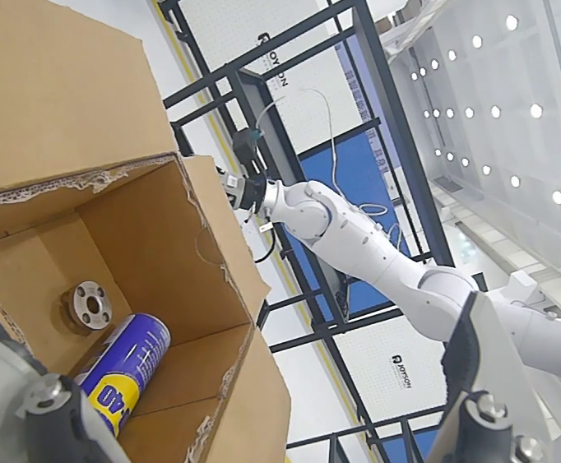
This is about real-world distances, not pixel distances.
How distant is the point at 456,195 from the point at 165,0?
5102 mm

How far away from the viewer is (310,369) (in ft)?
10.08

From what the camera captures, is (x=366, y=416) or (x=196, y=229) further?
(x=366, y=416)

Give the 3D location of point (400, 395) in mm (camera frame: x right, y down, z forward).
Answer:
(1066, 1452, 3345)

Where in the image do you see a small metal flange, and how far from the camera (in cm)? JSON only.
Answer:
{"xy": [87, 305], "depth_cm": 42.8}

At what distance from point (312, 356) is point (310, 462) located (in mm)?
911

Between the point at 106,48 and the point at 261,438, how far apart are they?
39.3cm

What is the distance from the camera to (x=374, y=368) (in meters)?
3.31

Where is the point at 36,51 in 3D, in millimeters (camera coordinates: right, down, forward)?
(-159, -118, 263)

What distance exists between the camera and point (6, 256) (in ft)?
1.19

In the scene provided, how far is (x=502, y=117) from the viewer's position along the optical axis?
5.59 meters

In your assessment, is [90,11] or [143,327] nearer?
[143,327]

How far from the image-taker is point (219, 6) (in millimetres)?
3017

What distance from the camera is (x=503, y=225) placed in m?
6.02

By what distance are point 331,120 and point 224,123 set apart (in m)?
0.83

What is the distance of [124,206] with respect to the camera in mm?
470

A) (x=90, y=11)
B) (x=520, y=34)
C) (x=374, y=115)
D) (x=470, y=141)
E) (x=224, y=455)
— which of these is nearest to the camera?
(x=224, y=455)

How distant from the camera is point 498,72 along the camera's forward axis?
5373 millimetres

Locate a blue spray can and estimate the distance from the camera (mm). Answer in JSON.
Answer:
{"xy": [124, 372], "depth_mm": 367}
